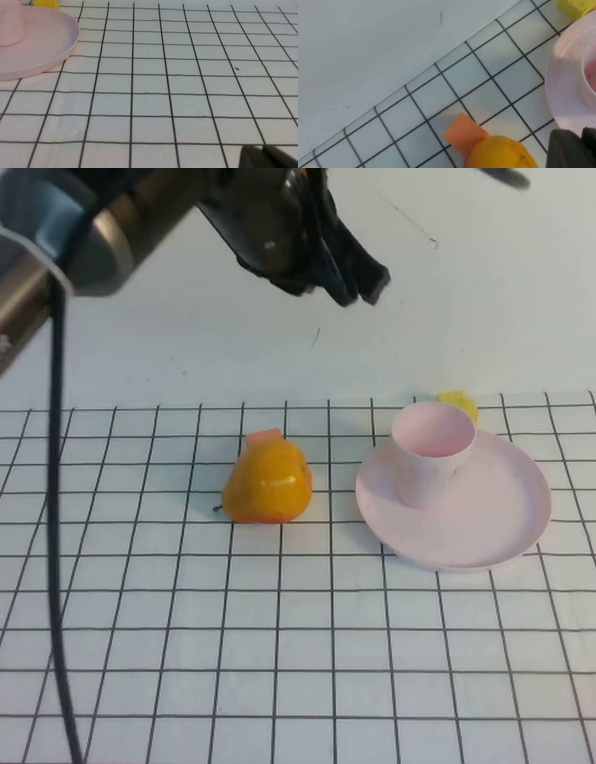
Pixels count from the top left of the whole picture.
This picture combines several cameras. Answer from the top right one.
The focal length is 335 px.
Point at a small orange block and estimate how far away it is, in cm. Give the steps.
Pixel: (464, 132)
Edges: (454, 147), (475, 122)
Size in the image = √((475 - 454)² + (147 - 122)²) = 33 px
True size ≈ 3.8 cm
Distance from the camera = focal length · true size / size in the image = 335 · 3.8 / 33 = 38.6 cm
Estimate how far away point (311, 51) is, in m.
0.279
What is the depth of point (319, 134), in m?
0.409
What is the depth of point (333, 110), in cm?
38.2
